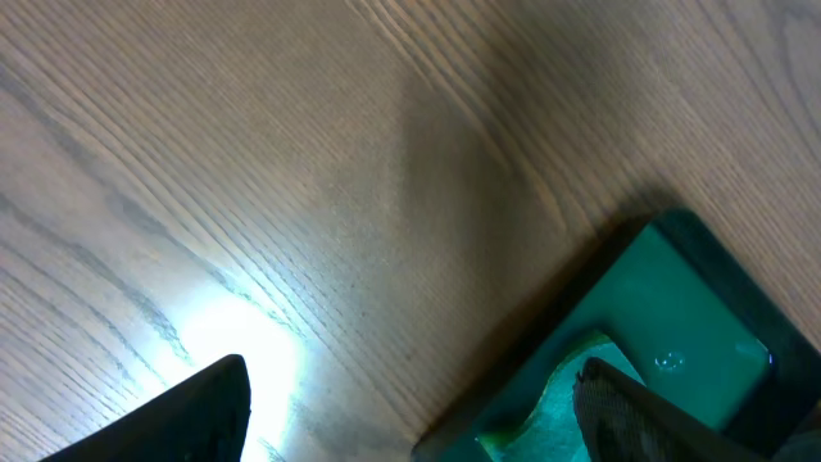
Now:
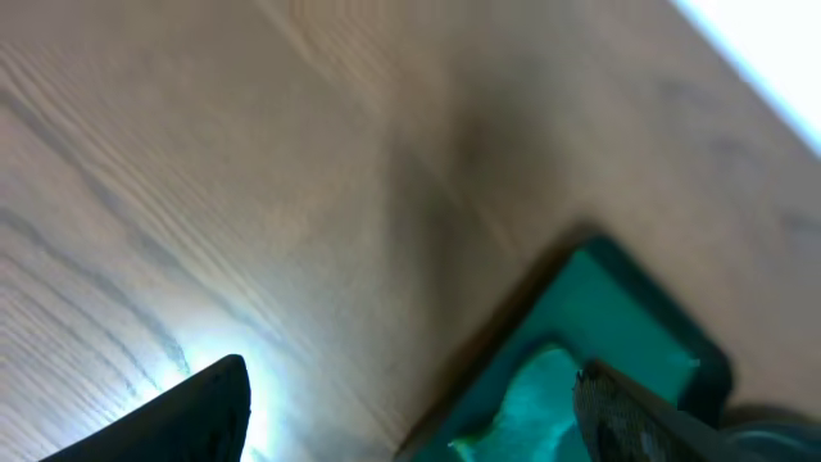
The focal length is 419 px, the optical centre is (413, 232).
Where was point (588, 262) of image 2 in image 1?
[656, 239]
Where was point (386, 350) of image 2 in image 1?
[407, 334]
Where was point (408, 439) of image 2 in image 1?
[430, 431]
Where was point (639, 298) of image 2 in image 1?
[713, 280]
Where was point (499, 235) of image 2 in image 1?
[546, 201]
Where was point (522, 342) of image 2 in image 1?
[567, 328]
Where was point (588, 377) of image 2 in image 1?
on the gripper
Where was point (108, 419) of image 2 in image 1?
[104, 404]
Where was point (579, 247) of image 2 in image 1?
[646, 222]
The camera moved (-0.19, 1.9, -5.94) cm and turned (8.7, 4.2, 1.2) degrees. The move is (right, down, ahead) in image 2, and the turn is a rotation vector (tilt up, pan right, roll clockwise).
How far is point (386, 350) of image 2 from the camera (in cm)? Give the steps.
In image 1: (407, 334)
Lens distortion: small
With the camera's turn undone = (407, 334) rotated by (-8.7, -4.2, -1.2) degrees = (378, 406)
Shift in y = 406 - 350 = 56 px
Pixels from centre = 406 - 232 = 174 px
Depth = (focal length * move down - pixels from centre * move ahead) / shift = (419 * 1.9 - 174 * (-5.94)) / 56 = (796.1 - (-1033.56)) / 56 = 1829.66 / 56 = 32.7 cm
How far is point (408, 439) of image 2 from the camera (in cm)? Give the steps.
In image 1: (430, 431)
Lens distortion: small
With the camera's turn undone = (430, 431) rotated by (-8.7, -4.2, -1.2) degrees = (405, 515)
Shift in y = 515 - 439 = 76 px
Pixels from centre = 515 - 232 = 283 px
Depth = (focal length * move down - pixels from centre * move ahead) / shift = (419 * 1.9 - 283 * (-5.94)) / 76 = (796.1 - (-1681.02)) / 76 = 2477.12 / 76 = 32.6 cm
